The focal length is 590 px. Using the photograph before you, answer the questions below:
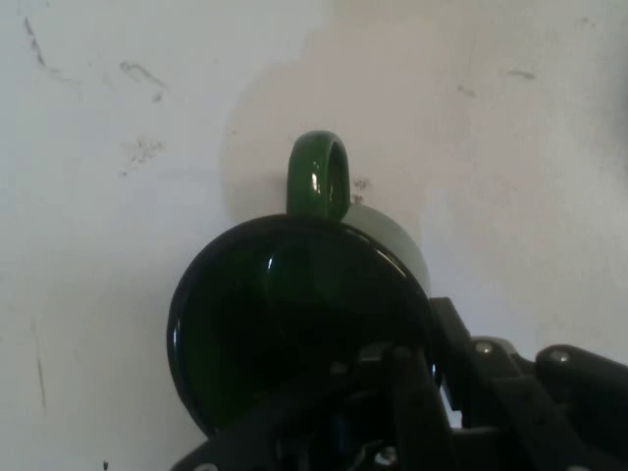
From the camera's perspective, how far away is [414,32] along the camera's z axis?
0.902 ft

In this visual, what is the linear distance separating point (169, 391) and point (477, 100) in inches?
8.15

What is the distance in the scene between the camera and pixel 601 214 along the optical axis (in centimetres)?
26.1

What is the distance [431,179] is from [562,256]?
67 mm

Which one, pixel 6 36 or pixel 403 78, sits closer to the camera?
pixel 403 78

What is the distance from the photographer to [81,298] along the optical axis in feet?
1.024

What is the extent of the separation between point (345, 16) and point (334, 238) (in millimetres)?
151

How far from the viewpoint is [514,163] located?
0.879ft

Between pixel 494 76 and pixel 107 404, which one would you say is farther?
pixel 107 404

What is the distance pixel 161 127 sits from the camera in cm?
30.1

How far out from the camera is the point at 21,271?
31.8 cm

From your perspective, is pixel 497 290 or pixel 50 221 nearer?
pixel 497 290

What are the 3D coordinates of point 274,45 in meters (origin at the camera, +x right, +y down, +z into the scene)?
(-0.020, -0.092, 0.288)

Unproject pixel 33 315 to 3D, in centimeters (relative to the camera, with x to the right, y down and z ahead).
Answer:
(-14.9, 4.3, 31.8)

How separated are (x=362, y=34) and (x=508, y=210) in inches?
4.17

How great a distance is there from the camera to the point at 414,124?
0.276 metres

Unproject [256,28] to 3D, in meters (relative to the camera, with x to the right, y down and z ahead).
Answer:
(-0.028, -0.100, 0.290)

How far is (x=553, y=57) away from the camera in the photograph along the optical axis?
264 millimetres

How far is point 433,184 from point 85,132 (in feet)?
0.587

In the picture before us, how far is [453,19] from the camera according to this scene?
27.2 centimetres

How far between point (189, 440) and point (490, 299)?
0.164 m
